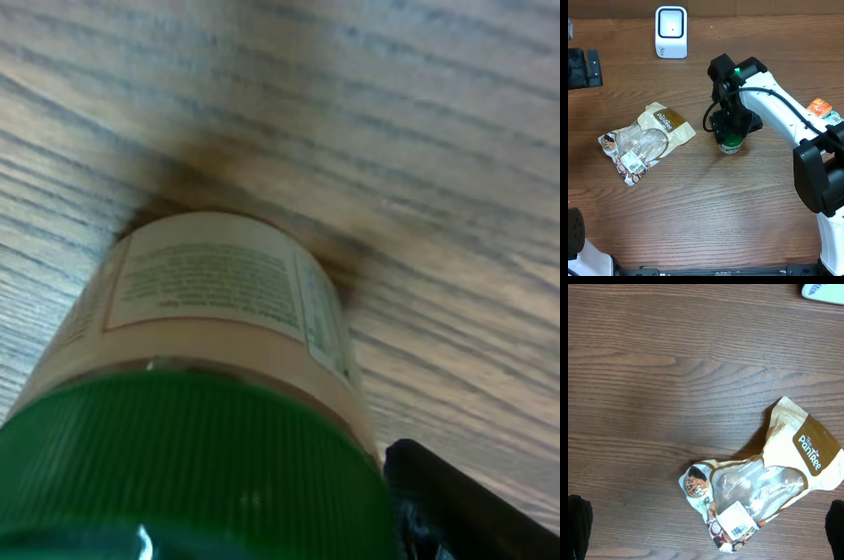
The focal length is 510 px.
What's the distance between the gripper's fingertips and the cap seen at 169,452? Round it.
4 cm
